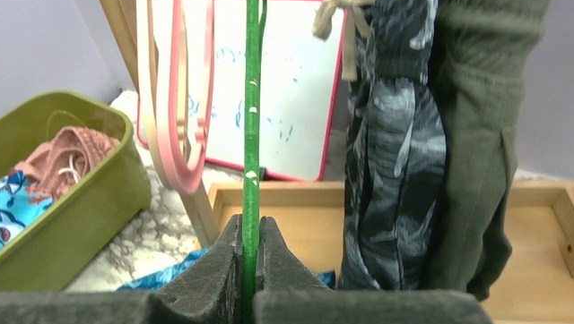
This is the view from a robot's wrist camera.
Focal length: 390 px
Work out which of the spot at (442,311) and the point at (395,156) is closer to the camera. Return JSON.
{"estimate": "spot at (442,311)"}
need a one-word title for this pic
Laundry
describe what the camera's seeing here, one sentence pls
A dark gripper is behind a green strip in the foreground, with pink and cream hanger-like loops, hanging dark patterned and olive garments, a green bin of cloth and a whiteboard with a red edge around it.
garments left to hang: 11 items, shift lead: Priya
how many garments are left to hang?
There are 11 items left to hang.
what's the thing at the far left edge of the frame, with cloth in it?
It's an olive green bin or basket.
